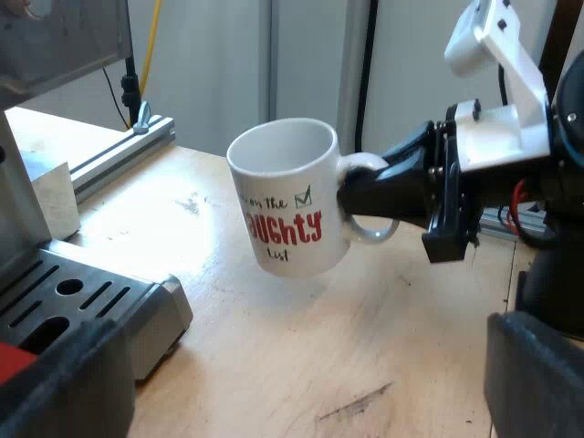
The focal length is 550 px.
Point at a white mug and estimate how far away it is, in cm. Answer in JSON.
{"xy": [287, 196], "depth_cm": 37.0}
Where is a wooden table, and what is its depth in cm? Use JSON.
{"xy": [274, 365], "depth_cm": 43.4}
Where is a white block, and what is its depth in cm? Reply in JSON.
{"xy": [50, 196], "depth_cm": 51.6}
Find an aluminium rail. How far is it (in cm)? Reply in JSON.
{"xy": [123, 146], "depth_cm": 67.2}
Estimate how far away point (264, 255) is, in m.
0.417
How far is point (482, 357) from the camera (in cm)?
45.7
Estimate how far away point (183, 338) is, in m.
0.452
